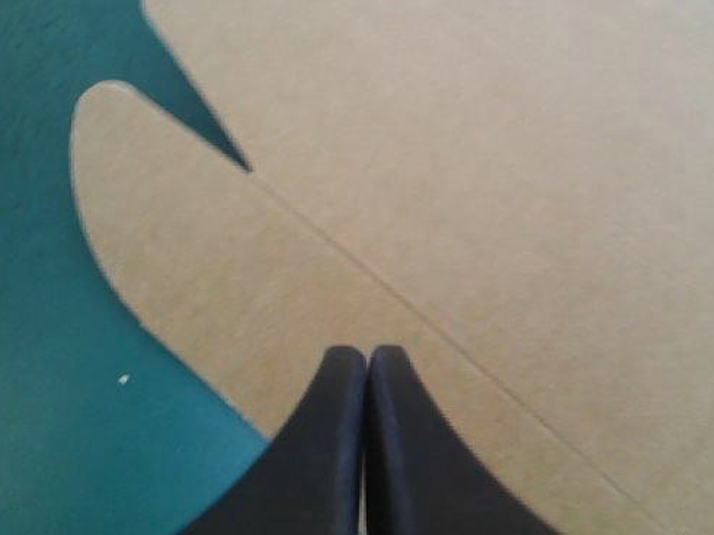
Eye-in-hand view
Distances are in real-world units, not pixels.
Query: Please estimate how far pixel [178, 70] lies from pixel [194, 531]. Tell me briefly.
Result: About 0.356 metres apart.
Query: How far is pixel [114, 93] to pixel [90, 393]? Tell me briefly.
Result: About 0.157 metres, straight-line.
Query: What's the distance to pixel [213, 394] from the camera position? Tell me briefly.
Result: Roughly 0.356 metres from the viewpoint.
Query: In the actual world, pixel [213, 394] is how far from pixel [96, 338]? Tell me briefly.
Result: ~0.068 metres
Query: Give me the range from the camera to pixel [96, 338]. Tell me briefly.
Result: About 0.368 metres.
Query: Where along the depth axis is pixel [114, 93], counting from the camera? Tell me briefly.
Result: About 0.383 metres from the camera.
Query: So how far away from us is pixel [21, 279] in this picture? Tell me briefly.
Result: The camera is 0.379 metres from pixel [21, 279].
